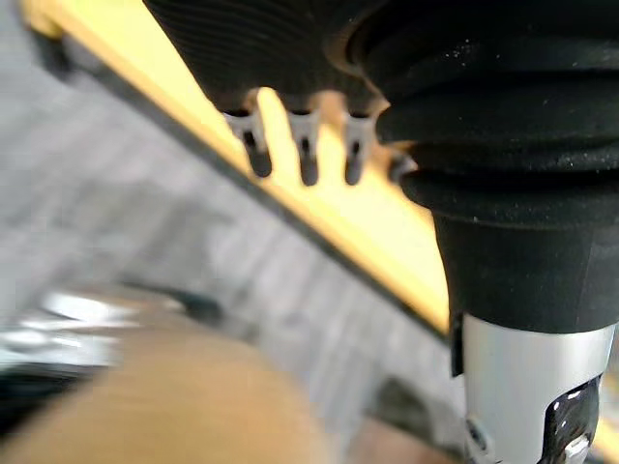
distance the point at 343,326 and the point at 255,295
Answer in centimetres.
21.3

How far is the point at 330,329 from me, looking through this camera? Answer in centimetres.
62.6

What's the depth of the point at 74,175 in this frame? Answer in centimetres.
45.3

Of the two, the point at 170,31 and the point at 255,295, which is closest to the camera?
point at 170,31

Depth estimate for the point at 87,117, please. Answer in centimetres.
47.4

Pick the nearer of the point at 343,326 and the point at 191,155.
point at 191,155

